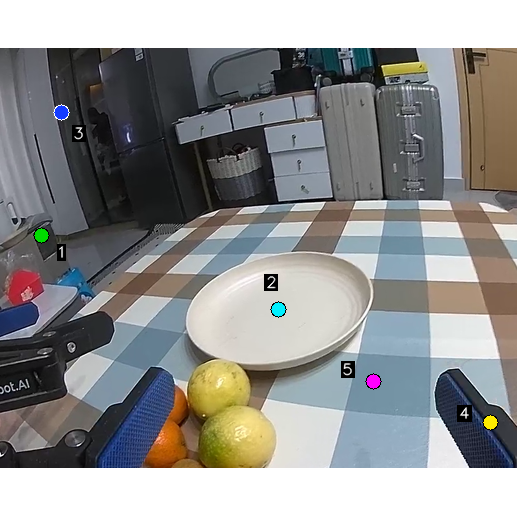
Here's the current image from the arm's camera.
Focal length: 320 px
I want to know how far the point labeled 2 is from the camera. approximately 348 millimetres
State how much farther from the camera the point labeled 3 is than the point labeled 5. approximately 2117 millimetres
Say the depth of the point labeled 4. approximately 59 millimetres
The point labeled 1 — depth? approximately 1596 millimetres
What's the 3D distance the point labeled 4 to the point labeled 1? approximately 2079 millimetres
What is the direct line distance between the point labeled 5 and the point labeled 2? approximately 142 millimetres
